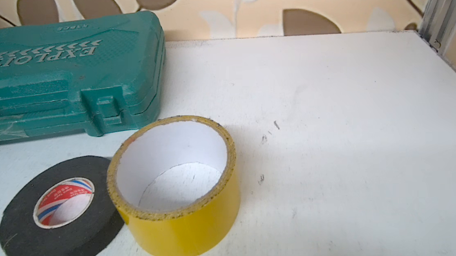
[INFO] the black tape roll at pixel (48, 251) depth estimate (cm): 19.2
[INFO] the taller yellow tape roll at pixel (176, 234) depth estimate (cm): 17.7
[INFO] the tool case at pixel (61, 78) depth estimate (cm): 28.8
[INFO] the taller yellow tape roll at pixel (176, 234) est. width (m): 0.084
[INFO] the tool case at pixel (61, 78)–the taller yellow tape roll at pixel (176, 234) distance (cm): 21.3
